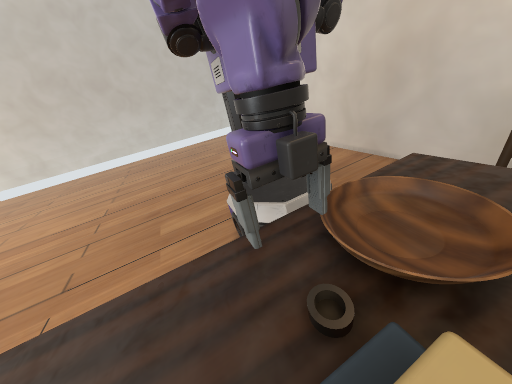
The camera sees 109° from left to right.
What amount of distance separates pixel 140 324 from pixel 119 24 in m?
4.764

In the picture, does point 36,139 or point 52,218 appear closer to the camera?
point 52,218

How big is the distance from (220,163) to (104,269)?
4.686 feet

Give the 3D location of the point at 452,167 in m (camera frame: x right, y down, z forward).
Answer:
(0.437, -0.055, 0.408)

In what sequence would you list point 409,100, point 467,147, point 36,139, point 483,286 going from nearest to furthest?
point 483,286 → point 467,147 → point 409,100 → point 36,139

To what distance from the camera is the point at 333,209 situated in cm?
32.9

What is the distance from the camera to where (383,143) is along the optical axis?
1404 mm

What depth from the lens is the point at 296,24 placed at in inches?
5.02

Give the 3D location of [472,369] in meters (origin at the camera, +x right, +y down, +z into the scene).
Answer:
(0.110, 0.090, 0.093)

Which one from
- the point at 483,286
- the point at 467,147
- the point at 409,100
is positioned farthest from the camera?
the point at 409,100

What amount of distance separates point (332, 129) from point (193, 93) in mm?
3415

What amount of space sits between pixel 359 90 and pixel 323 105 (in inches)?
15.47

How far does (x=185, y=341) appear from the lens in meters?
0.213

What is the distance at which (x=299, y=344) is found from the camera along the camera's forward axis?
18.9cm

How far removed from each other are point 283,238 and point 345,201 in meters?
0.139

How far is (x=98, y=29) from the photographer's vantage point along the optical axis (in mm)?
3073

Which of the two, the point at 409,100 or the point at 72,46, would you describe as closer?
the point at 409,100

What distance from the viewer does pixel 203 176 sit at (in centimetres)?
186.0

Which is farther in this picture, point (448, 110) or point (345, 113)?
point (345, 113)

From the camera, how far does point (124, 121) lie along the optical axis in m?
3.656

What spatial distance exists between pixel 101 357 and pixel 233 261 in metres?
0.187

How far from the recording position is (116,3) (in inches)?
120.31

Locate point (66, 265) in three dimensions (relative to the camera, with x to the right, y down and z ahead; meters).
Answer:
(-1.083, 0.420, 1.047)
